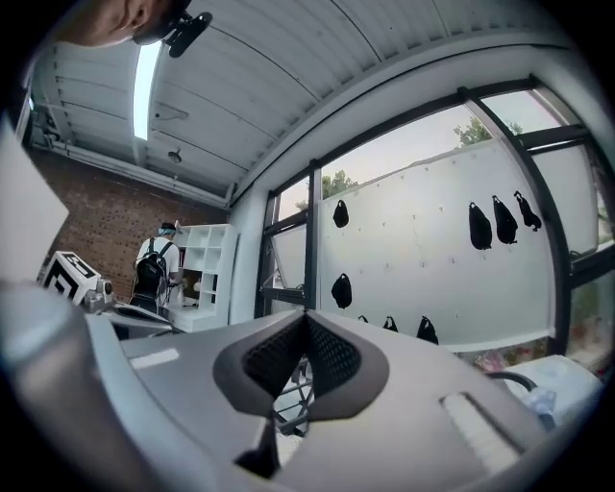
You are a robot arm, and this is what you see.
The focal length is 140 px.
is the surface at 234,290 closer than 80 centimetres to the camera No.
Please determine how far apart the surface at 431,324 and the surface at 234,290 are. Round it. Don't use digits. One hundred ninety-four centimetres.
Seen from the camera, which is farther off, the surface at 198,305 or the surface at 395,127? The surface at 198,305.
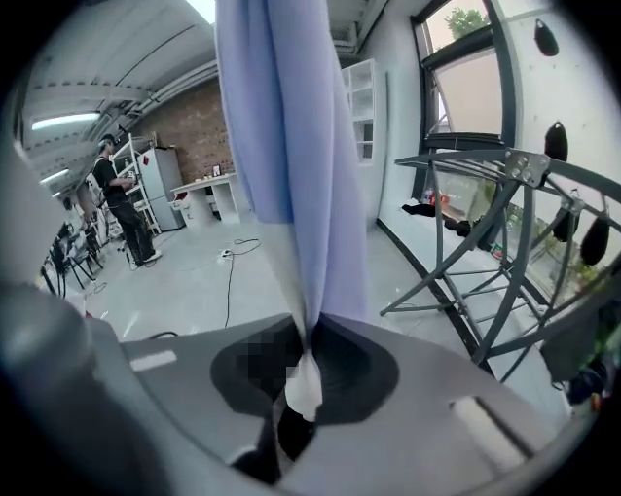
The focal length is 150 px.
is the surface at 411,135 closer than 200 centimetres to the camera Yes.
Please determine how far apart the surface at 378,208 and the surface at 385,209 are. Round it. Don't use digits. Fourteen centimetres.
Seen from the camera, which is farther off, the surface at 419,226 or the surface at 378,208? The surface at 378,208.
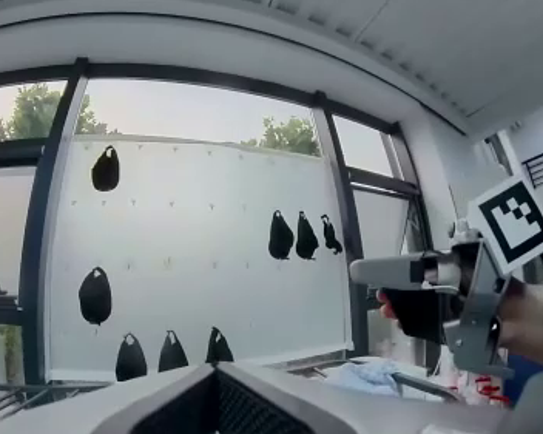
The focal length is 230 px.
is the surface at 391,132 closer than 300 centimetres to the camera Yes.
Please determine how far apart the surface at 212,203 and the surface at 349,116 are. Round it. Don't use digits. One hundred forty-seven centimetres.
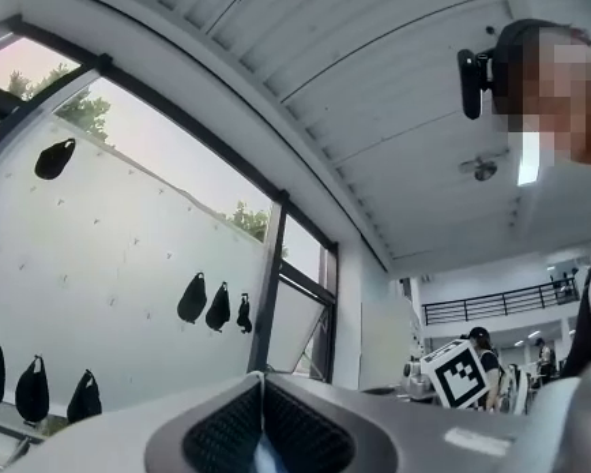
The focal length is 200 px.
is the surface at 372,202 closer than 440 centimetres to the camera Yes.
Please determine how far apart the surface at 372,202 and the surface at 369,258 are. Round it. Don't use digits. Sixty-nine centimetres.
